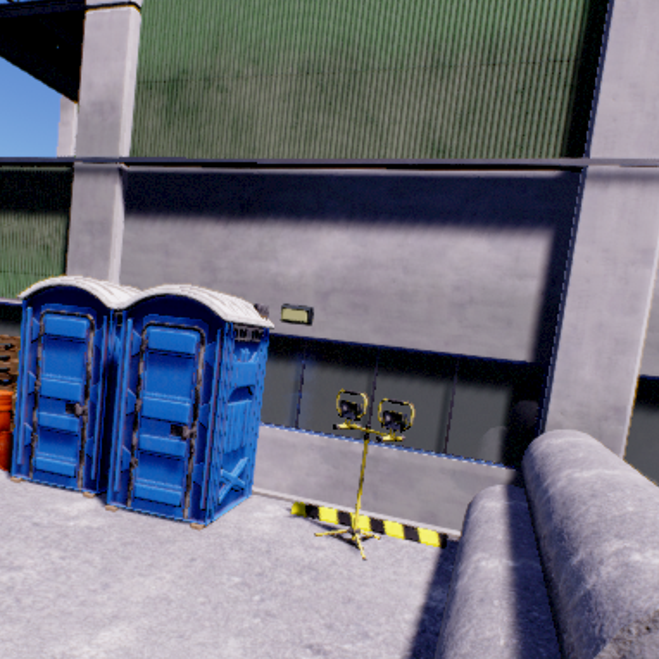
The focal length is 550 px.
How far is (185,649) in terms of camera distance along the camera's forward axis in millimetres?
3968

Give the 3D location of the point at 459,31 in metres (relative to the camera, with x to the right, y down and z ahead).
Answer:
(1.74, -3.99, 8.20)

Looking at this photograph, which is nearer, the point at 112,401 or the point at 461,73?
the point at 112,401

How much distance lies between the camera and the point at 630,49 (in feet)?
24.2

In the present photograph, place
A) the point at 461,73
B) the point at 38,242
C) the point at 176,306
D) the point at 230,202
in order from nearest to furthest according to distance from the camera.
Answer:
the point at 176,306
the point at 461,73
the point at 230,202
the point at 38,242

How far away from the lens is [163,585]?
4966 mm

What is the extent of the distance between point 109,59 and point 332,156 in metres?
4.27

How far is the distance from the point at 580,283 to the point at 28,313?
24.3ft

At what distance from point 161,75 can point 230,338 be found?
5306 mm

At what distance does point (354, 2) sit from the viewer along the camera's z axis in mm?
8661

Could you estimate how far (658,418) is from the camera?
726cm

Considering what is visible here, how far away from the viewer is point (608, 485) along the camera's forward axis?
3840 mm

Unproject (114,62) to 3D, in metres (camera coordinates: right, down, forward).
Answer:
(-3.59, -4.35, 9.57)

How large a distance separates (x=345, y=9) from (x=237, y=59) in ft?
5.89

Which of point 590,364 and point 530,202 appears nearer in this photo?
point 590,364

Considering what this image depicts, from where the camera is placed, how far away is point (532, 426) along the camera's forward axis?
767 cm

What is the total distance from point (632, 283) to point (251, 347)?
4940 mm

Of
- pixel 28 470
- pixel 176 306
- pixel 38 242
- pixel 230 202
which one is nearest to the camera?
pixel 176 306

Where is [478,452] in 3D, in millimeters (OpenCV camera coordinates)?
(2109, 1793, 7835)

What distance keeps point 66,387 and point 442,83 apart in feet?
22.0

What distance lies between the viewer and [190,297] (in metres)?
6.74

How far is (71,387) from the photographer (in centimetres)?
741

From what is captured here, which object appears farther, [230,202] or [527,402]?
[230,202]
